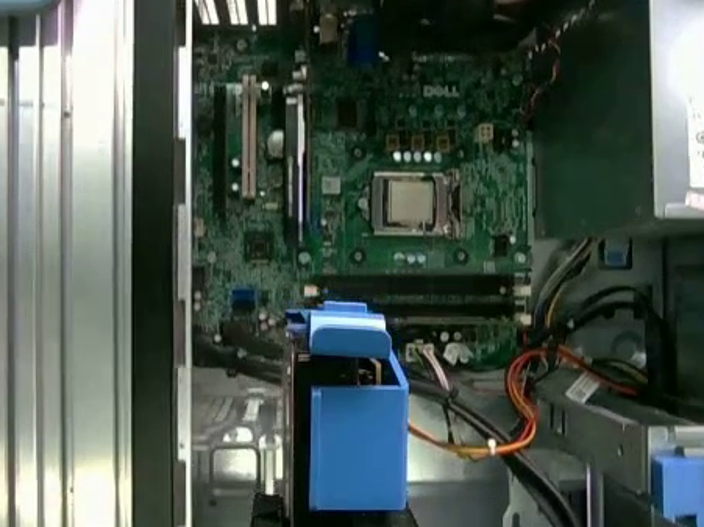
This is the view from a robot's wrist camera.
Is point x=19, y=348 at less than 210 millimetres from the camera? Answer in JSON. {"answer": false}
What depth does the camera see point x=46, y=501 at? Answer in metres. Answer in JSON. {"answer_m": 0.431}
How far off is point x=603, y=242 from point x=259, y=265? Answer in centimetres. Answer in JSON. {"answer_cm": 25.7}
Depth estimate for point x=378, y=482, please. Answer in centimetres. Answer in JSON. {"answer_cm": 12.3}
